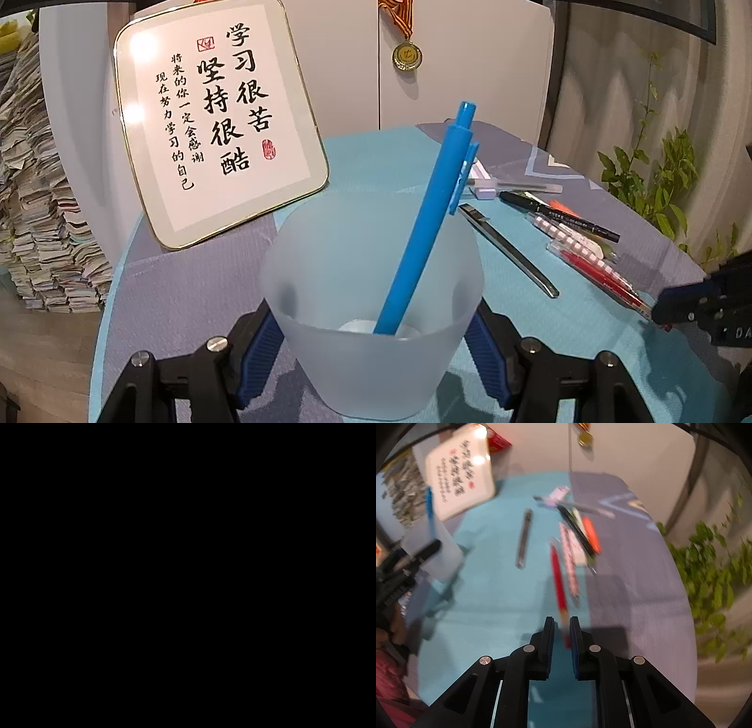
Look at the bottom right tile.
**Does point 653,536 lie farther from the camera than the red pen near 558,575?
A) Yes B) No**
A

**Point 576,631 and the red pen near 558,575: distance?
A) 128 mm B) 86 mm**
B

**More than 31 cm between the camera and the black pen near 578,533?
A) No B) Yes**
A

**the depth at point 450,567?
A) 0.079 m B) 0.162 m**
B

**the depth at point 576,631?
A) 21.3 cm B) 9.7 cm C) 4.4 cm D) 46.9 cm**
B

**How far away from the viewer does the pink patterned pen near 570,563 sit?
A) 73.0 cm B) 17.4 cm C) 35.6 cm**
B

